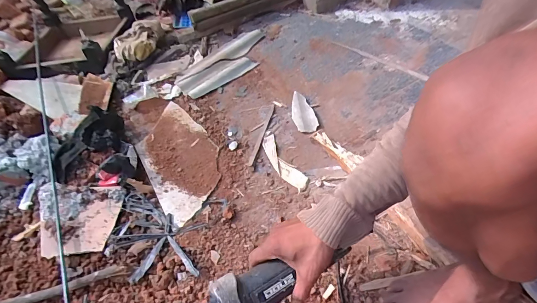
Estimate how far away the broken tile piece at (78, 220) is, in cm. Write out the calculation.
Edges: (38, 196), (125, 196)
Physical size ≈ 18.9 cm
Apparent size = 125 - 38 = 87 px
Focal length ≈ 320 px
Distance = focal length · physical size / apparent size = 320 · 18.9 / 87 = 69.5 cm
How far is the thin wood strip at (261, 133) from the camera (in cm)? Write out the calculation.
Edges: (273, 104), (249, 166)
Physical size ≈ 18.0 cm
Apparent size = √((273 - 249)² + (166 - 104)²) = 66 px
Distance = focal length · physical size / apparent size = 320 · 18.0 / 66 = 87.3 cm
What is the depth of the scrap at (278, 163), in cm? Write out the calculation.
Edges: (263, 138), (304, 190)
Physical size ≈ 16.0 cm
Apparent size = √((304 - 263)² + (190 - 138)²) = 66 px
Distance = focal length · physical size / apparent size = 320 · 16.0 / 66 = 77.6 cm
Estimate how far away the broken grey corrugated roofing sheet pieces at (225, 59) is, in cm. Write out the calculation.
Edges: (179, 88), (264, 35)
Physical size ≈ 34.8 cm
Apparent size = √((264 - 179)² + (88 - 35)²) = 100 px
Distance = focal length · physical size / apparent size = 320 · 34.8 / 100 = 111.4 cm
